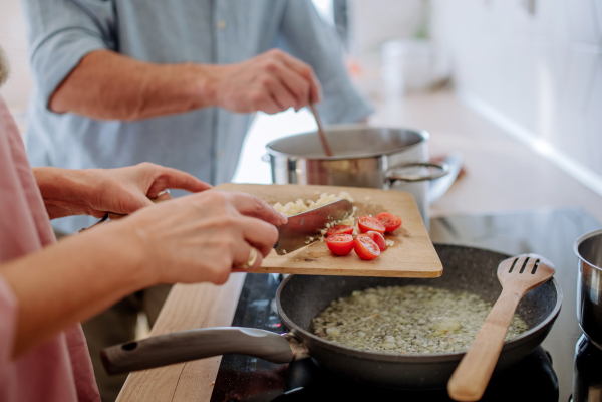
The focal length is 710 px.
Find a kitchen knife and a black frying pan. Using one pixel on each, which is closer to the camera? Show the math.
Kitchen knife: at (309, 225), depth ≈ 81.2 cm
Black frying pan: at (343, 358), depth ≈ 70.6 cm
Depths: 70.6 < 81.2
Answer: black frying pan
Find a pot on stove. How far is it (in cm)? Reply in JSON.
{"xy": [362, 161], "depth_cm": 93.0}
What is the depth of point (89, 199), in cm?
82.0
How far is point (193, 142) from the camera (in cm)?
127.5
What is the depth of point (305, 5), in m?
1.334
